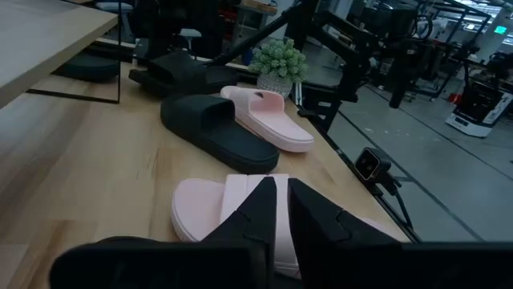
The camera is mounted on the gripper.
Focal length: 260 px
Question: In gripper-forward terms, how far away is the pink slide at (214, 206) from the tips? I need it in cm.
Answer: Approx. 14.6 centimetres.

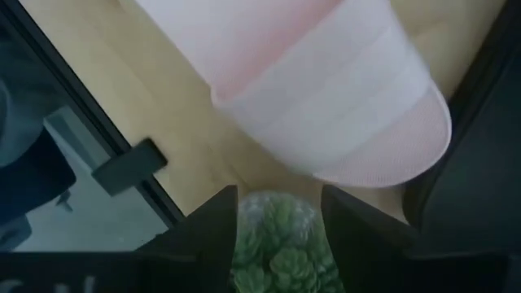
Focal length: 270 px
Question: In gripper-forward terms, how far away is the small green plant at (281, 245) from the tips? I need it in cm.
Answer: Approx. 2.7 centimetres.

